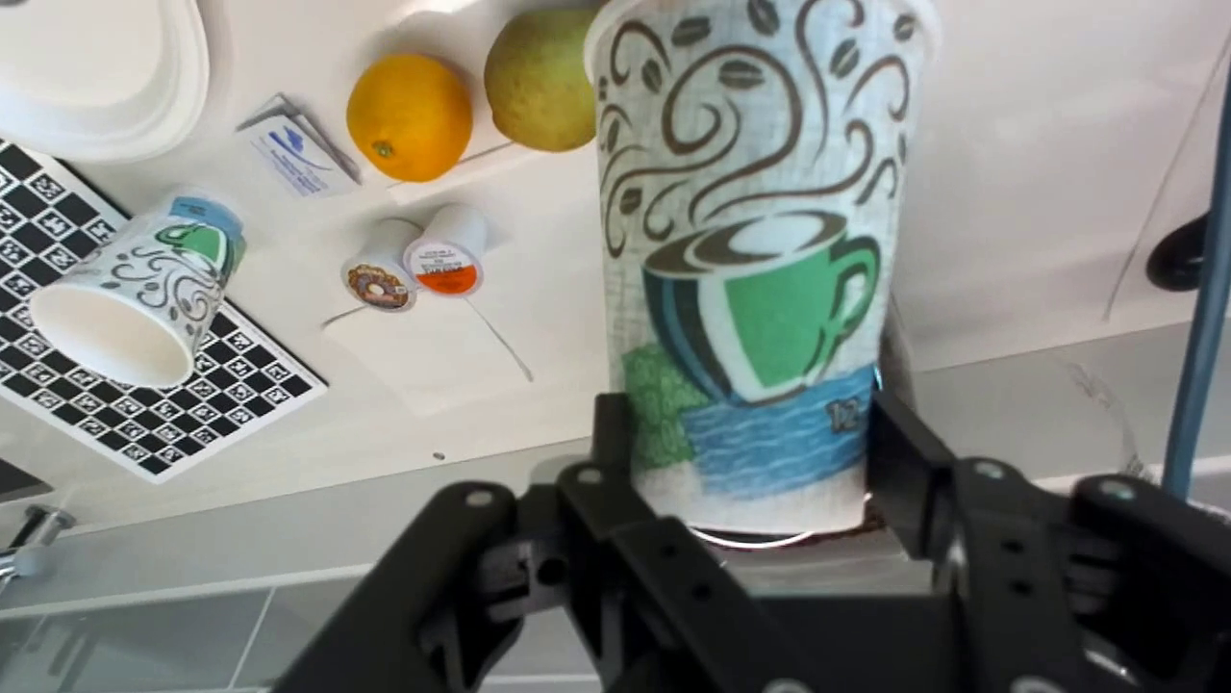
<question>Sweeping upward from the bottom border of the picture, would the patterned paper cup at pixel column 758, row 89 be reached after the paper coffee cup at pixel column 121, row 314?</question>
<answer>yes</answer>
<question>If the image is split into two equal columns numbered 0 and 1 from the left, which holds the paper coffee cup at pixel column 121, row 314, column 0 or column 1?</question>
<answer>column 0</answer>
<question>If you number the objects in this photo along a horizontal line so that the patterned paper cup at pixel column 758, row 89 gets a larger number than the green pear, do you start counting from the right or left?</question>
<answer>left</answer>
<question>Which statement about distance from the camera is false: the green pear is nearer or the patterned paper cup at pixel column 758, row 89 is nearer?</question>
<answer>the green pear is nearer</answer>
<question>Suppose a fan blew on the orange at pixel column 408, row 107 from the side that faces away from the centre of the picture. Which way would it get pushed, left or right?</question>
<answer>right</answer>
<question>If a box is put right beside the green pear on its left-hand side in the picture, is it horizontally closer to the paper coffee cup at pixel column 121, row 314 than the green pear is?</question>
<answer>yes</answer>
